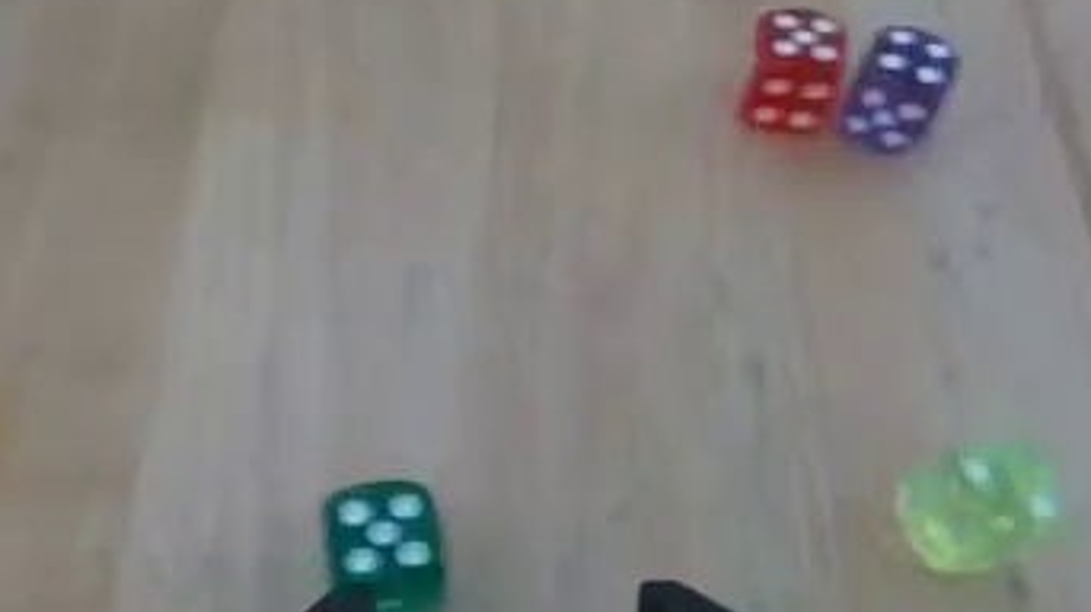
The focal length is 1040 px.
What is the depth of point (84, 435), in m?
0.138
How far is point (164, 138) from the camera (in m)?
0.160
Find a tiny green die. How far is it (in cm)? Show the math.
Position in the image: (387, 546)
Edge pixels: (326, 558), (444, 547)
Size in the image = √((444 − 326)² + (558 − 547)²) = 119 px
Physical size ≈ 1.4 cm
Distance from the camera = focal length × physical size / size in the image = 1040 × 1.4 / 119 = 12.2 cm
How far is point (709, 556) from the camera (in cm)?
13.2
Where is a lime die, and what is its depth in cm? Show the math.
Position in the image: (974, 505)
Edge pixels: (974, 446), (982, 574)
Size in the image = √((982 − 974)² + (574 − 446)²) = 128 px
Physical size ≈ 1.6 cm
Distance from the camera = focal length × physical size / size in the image = 1040 × 1.6 / 128 = 13.0 cm
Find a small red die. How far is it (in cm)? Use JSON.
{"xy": [792, 71], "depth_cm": 15.4}
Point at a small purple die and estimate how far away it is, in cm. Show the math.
Position in the image: (898, 84)
Edge pixels: (858, 71), (938, 110)
Size in the image = √((938 − 858)² + (110 − 71)²) = 89 px
Physical size ≈ 1.3 cm
Distance from the camera = focal length × physical size / size in the image = 1040 × 1.3 / 89 = 15.2 cm
